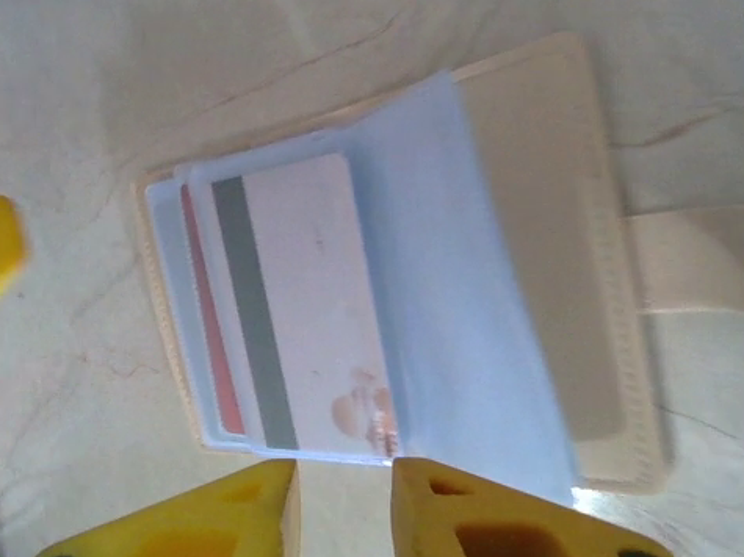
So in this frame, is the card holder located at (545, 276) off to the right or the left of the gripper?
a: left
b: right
b

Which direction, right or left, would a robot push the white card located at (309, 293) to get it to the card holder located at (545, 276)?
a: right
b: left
a

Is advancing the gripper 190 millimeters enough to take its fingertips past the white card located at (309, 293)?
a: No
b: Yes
b

